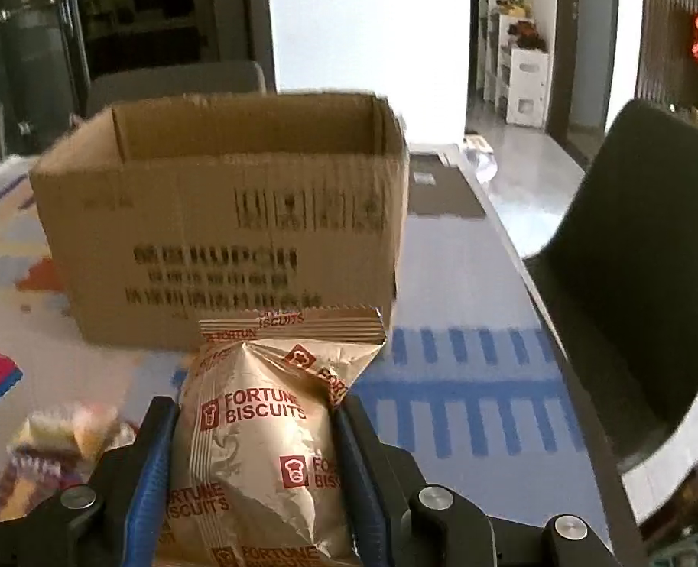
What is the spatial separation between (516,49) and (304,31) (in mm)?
2414

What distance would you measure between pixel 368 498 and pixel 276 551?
0.067 feet

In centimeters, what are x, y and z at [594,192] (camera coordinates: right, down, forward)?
(42.3, -14.8, 71.5)

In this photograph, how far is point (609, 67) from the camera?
216.8cm

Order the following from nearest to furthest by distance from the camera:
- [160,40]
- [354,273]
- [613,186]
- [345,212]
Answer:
[345,212] → [354,273] → [613,186] → [160,40]

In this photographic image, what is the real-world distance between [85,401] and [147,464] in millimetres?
253

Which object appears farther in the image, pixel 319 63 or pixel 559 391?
pixel 319 63

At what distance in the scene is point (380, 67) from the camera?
4.352 feet

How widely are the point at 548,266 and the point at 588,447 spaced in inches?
24.79

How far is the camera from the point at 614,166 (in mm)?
671

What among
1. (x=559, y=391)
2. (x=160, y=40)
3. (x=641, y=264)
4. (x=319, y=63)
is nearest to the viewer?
(x=559, y=391)

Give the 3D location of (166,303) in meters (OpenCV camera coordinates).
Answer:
(-0.120, 0.014, 0.294)

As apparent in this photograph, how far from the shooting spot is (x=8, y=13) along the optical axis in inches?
48.82

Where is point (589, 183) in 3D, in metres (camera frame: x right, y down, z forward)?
(0.421, -0.167, 0.724)

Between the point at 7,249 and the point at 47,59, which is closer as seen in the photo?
the point at 7,249

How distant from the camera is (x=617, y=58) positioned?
81.42 inches

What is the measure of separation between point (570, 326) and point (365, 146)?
20.46 inches

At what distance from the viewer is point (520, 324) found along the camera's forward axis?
36.6cm

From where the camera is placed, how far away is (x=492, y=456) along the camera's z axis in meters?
0.267

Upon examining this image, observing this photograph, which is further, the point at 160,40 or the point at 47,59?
the point at 160,40

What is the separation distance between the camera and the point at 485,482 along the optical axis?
0.251 meters

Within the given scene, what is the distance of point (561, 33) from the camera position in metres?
2.823

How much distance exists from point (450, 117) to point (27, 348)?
137.8 cm
